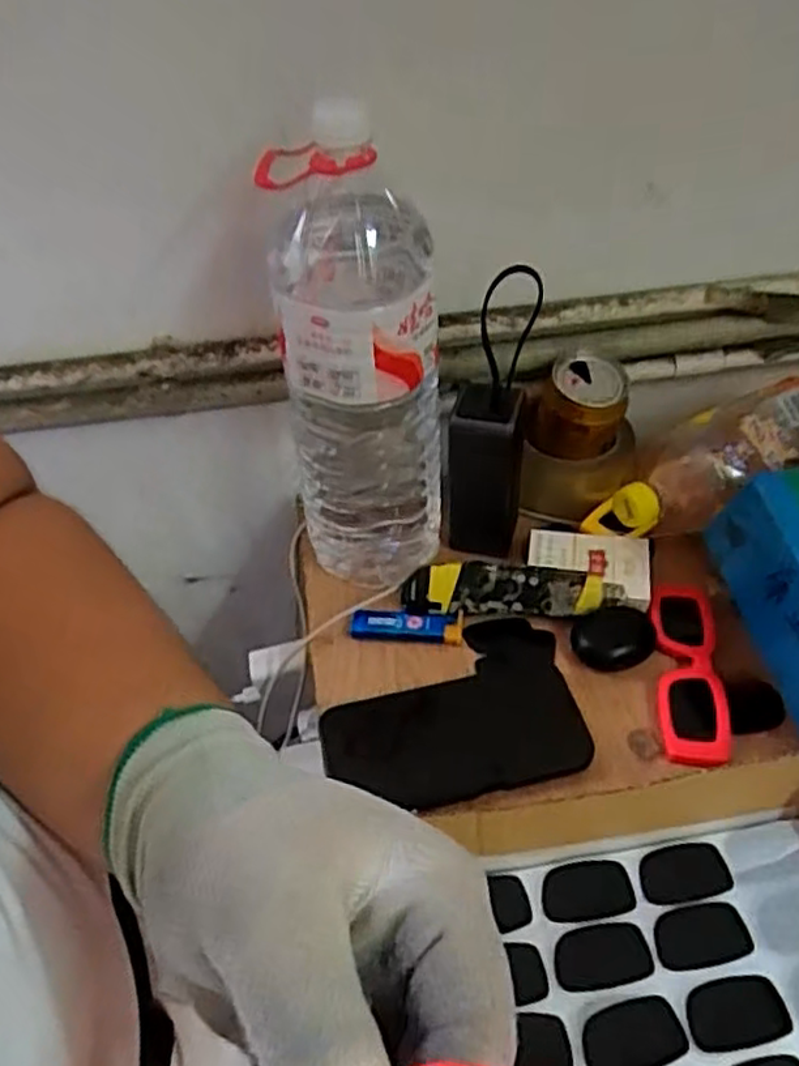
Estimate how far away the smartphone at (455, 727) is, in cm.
53.9
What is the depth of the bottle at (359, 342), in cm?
55.4
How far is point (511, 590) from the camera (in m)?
0.597
